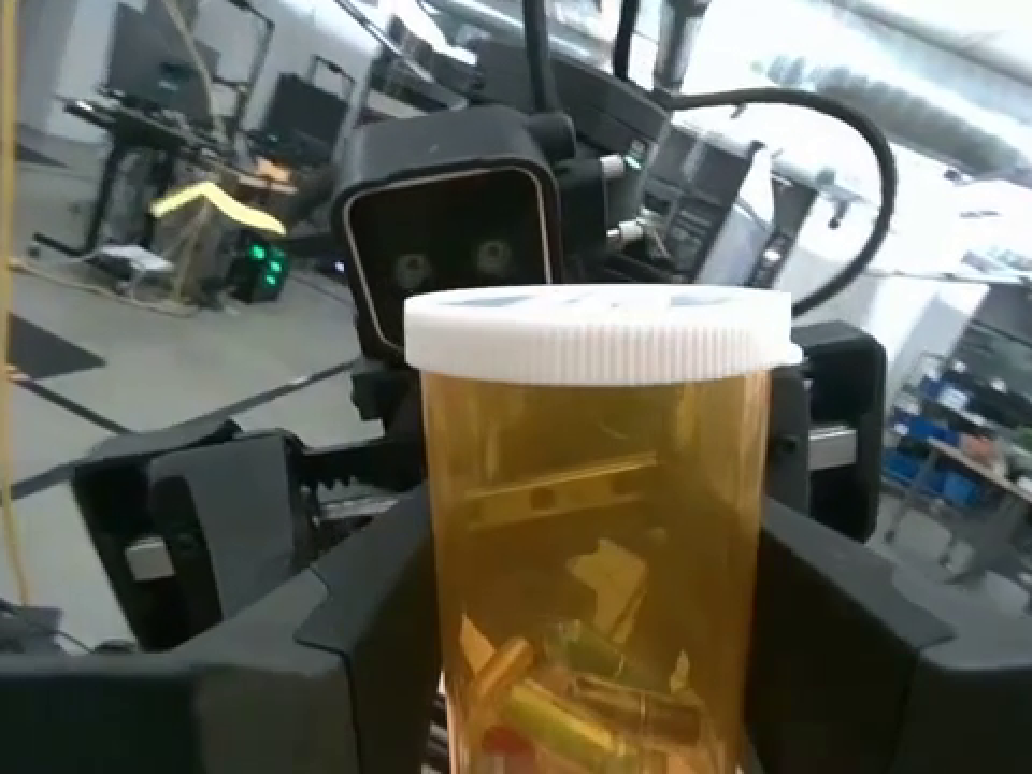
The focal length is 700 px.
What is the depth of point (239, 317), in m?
4.279
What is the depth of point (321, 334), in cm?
464.4
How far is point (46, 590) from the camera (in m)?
1.737
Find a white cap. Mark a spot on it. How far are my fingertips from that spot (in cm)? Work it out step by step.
Where the fingertips would meet: at (585, 515), depth ≈ 11.0 cm
White cap: at (542, 334), depth ≈ 6.9 cm
Ahead = object depth - fingertip depth = 6.9 - 11.0 = -4.1 cm
Right of the fingertips ≈ -0.8 cm
Down from the fingertips ≈ -2.5 cm
Total distance = sqrt(ahead^2 + right^2 + down^2) = sqrt((-4.1)^2 + (-0.8)^2 + (-2.5)^2) = 4.9 cm
